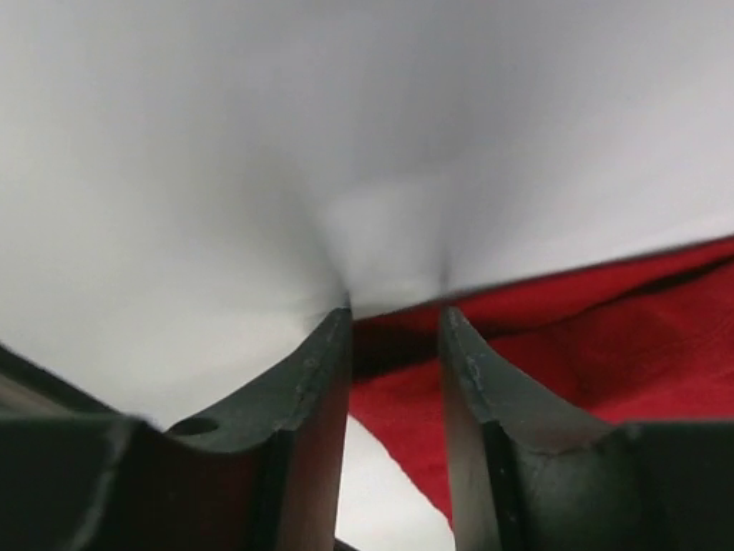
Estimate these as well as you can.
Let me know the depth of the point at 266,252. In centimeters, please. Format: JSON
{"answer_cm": 13.3}
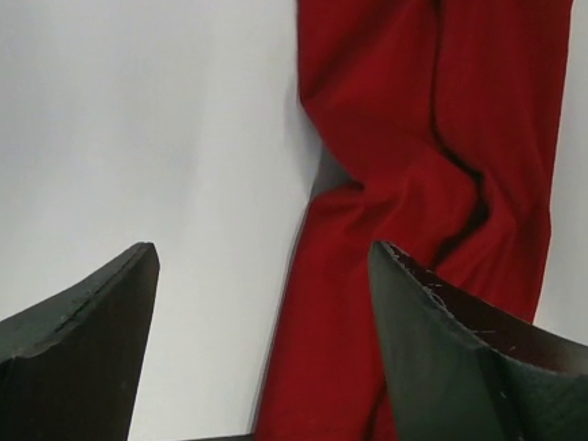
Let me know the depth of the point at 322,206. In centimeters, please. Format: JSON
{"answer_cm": 32.2}
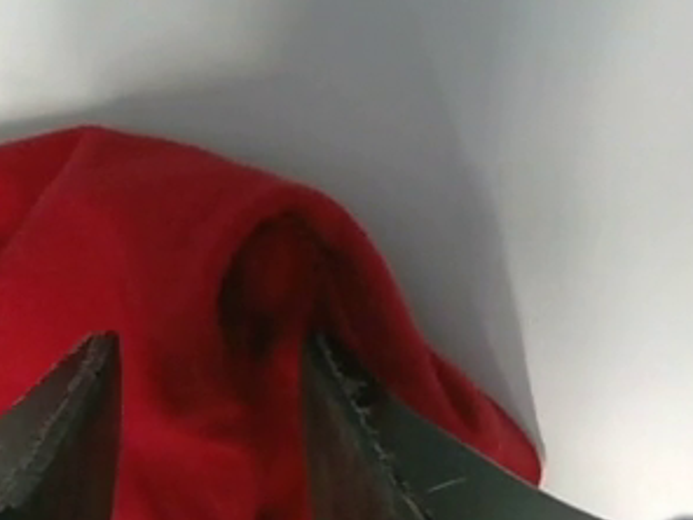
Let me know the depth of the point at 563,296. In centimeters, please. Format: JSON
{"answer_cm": 17.7}
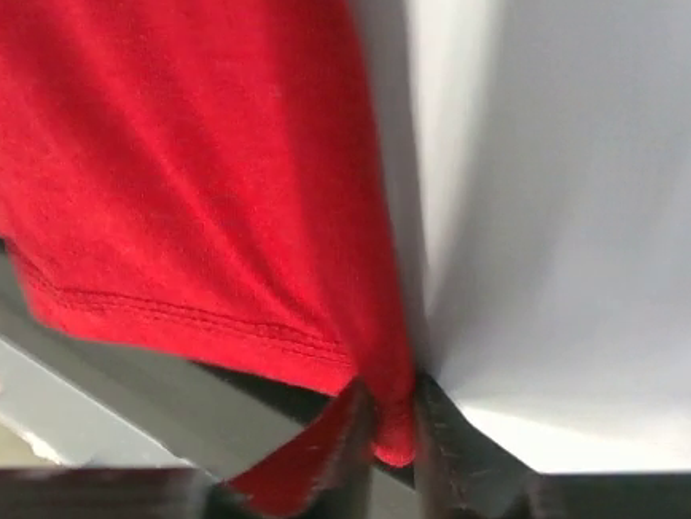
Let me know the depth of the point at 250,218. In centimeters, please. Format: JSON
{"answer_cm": 15.9}
